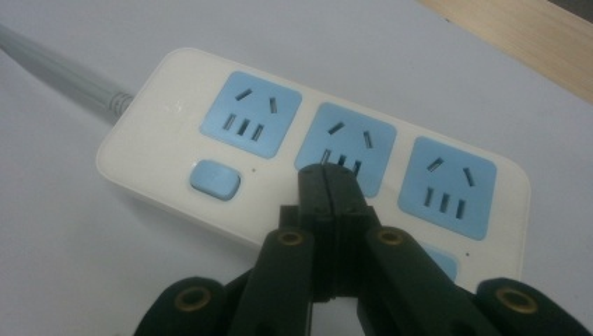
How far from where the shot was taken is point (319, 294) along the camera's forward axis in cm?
7.9

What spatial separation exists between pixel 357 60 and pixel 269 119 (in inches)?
3.18

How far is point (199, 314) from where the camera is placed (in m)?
0.052

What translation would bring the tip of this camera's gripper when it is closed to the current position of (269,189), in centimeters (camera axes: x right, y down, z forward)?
(-1.9, 0.2, 0.4)

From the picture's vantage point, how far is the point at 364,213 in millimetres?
76

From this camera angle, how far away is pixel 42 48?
0.172 meters

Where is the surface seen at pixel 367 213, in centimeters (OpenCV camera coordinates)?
(1.8, 1.1, 7.6)

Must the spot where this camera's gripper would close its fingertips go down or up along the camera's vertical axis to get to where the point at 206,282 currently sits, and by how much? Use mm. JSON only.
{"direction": "down", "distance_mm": 16}

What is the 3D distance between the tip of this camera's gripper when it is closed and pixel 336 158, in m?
0.015

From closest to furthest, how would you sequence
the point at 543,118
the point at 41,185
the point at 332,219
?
the point at 332,219 < the point at 41,185 < the point at 543,118

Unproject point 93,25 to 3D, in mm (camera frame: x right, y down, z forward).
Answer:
(-121, -85, 180)

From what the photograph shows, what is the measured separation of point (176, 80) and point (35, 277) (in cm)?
10.3

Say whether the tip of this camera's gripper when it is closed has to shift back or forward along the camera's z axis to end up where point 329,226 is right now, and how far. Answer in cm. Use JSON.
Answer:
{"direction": "back", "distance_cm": 3.7}

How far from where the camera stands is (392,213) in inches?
4.50

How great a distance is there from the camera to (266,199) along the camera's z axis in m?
0.115

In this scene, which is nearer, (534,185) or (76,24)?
(534,185)

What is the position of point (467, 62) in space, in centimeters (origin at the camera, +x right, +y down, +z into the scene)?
(10.2, -6.3, 18.0)

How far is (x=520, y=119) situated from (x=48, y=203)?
245 mm

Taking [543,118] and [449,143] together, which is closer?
[449,143]

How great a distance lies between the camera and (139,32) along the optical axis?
0.179 m

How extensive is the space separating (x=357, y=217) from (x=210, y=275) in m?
0.084

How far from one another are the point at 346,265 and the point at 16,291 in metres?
0.141

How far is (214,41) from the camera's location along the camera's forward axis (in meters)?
0.179

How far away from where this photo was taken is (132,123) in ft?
0.411

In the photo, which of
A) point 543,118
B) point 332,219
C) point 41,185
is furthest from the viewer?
point 543,118

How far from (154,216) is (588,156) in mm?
223

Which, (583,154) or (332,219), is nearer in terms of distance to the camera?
(332,219)
